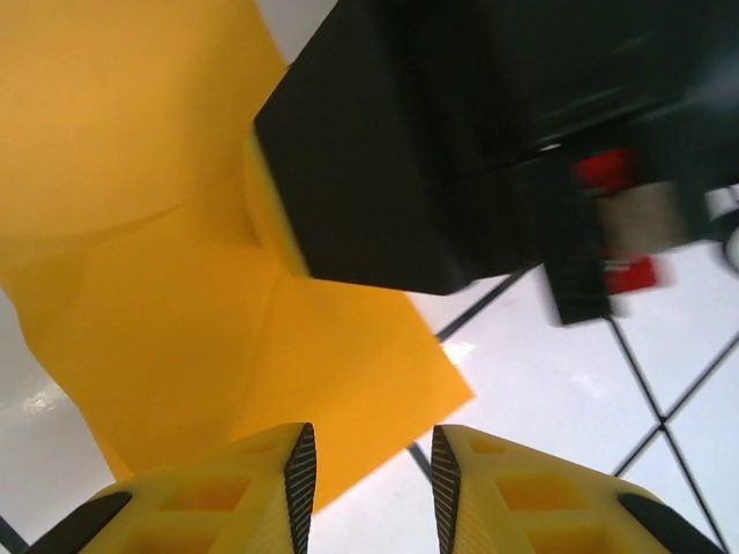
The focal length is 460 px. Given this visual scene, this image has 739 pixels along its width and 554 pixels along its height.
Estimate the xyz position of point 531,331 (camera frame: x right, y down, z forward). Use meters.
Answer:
(0.063, 0.020, 0.175)

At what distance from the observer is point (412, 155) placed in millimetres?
81

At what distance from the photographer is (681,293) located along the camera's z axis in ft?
0.677

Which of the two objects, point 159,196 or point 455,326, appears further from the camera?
point 455,326

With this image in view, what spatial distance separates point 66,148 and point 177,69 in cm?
3.7

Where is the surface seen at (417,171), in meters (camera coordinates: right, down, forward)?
(0.009, -0.019, 0.082)

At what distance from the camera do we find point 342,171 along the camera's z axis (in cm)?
9.0

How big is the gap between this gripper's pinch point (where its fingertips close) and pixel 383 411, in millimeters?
60

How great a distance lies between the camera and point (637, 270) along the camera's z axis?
6.2cm

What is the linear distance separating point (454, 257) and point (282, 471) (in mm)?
47

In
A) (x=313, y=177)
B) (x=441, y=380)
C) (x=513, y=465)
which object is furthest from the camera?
(x=441, y=380)

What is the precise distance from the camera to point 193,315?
130 mm

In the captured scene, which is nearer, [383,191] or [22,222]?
[383,191]

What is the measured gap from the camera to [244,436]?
5.35 inches

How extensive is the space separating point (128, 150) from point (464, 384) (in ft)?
0.428

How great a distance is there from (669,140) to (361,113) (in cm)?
4.9

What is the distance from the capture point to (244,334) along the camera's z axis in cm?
13.6

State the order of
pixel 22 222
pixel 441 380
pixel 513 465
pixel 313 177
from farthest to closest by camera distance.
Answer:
pixel 441 380 > pixel 22 222 > pixel 313 177 > pixel 513 465

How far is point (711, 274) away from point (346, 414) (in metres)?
0.188

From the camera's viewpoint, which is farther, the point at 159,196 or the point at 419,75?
the point at 159,196

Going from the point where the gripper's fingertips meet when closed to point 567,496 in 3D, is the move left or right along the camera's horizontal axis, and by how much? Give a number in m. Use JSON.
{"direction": "right", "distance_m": 0.027}

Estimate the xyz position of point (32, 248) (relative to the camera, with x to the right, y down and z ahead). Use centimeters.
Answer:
(-8.6, -0.8, 11.6)

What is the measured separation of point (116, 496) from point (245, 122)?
0.105 metres

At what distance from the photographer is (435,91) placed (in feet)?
0.270

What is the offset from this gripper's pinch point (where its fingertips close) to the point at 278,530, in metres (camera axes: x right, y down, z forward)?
(-0.014, 0.001, -0.030)

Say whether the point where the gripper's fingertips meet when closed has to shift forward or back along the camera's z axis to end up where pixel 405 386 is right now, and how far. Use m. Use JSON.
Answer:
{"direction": "forward", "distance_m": 0.062}

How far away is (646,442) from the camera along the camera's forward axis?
19.9 centimetres
